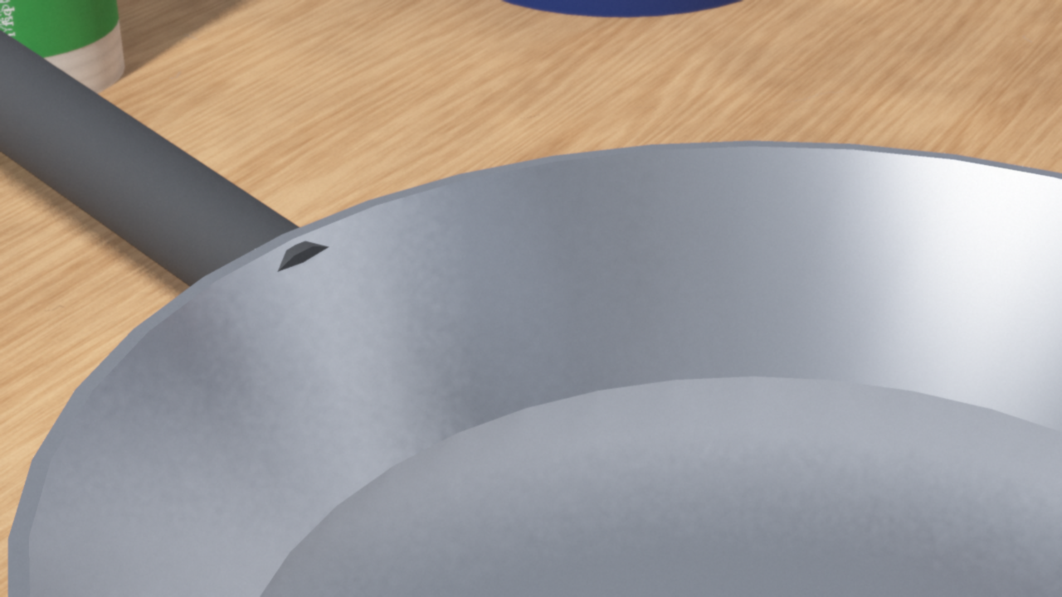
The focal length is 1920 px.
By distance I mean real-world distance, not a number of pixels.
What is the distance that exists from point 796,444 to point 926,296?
0.044 meters

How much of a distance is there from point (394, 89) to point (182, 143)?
0.065m

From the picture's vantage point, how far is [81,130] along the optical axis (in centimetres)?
38.8

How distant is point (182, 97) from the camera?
1.773 feet

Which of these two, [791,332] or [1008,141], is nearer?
[791,332]

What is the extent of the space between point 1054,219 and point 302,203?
18.9 centimetres

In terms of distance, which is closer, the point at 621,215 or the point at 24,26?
the point at 621,215

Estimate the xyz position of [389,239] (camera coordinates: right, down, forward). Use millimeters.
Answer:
(-28, -12, 375)

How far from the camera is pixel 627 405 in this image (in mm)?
386

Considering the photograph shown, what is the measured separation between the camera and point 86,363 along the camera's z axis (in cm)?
41.2

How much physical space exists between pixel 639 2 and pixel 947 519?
27.5 centimetres

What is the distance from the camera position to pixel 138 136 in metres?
0.386

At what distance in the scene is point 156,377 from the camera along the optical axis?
330 millimetres

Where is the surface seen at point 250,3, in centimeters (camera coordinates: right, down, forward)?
(-8.9, -9.3, 60.7)

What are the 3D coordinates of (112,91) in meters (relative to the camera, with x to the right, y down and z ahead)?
(-0.119, -0.059, 0.545)

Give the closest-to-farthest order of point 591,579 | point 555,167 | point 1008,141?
1. point 591,579
2. point 555,167
3. point 1008,141

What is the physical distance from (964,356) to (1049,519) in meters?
0.047

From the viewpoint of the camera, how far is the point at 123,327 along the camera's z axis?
0.426 m

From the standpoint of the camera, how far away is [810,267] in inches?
15.53

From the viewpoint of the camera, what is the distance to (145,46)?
57.5 centimetres

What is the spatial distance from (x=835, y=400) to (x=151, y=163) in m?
0.145

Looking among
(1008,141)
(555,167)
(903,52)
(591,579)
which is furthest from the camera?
(903,52)
